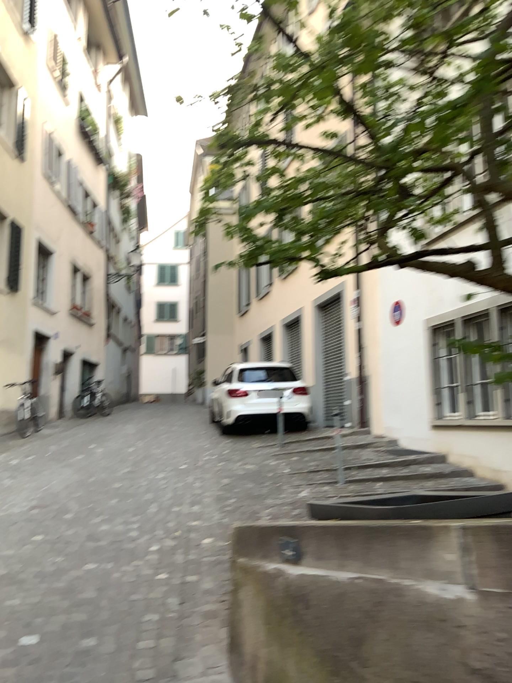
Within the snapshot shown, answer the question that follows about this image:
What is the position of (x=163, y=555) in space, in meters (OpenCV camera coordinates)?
(-0.65, 1.48, 3.93)

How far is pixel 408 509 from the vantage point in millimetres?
2227

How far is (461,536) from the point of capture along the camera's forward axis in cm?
138

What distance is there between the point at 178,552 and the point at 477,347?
2.67 m

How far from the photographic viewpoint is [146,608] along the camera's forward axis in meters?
3.12

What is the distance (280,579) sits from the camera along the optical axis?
215 cm

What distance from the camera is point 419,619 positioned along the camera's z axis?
4.87 feet

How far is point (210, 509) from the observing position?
4.97 meters

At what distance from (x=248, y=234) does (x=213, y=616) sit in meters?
1.98

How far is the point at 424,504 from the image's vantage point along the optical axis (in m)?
2.28

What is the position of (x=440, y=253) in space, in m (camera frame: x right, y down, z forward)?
(0.79, -0.37, 2.48)

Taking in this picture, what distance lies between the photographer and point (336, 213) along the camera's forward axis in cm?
228

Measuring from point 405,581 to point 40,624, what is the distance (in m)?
2.24

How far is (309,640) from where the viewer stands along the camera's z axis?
1.96 metres

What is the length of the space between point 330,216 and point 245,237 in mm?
425

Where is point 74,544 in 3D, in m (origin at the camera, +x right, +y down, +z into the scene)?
(-1.32, 1.49, 4.14)
